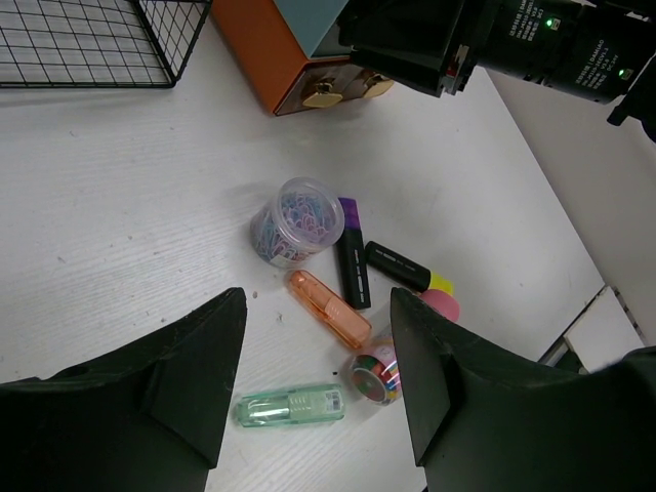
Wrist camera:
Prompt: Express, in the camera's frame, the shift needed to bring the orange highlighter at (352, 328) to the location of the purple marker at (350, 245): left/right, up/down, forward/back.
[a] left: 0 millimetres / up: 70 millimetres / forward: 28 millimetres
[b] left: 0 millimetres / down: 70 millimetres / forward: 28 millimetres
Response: [a]

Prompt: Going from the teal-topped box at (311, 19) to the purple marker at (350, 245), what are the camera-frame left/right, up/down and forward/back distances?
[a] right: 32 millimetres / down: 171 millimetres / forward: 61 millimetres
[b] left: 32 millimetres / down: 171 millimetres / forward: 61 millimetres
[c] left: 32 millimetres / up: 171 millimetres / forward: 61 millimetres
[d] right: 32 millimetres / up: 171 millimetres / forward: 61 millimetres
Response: [a]

